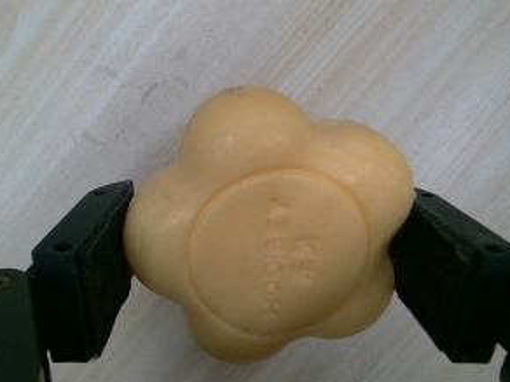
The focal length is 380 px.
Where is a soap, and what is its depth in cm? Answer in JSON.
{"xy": [266, 218], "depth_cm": 7.5}
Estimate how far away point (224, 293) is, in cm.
7.9
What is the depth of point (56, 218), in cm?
13.5
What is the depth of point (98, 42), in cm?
13.7
